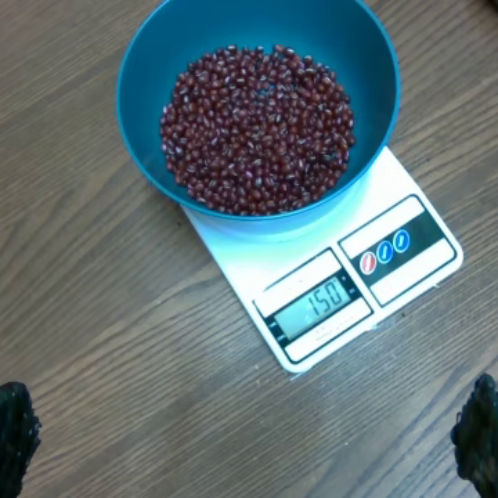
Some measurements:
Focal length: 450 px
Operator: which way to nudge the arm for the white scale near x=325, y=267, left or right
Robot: right
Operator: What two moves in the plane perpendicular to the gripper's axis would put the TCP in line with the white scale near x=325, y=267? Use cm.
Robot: right 5, down 8
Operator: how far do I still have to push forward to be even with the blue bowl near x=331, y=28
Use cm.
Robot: 26
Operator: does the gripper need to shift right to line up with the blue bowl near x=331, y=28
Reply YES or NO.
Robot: YES
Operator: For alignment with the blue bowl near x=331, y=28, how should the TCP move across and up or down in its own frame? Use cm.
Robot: right 5, up 7
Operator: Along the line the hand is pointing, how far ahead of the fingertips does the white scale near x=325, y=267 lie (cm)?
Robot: 21
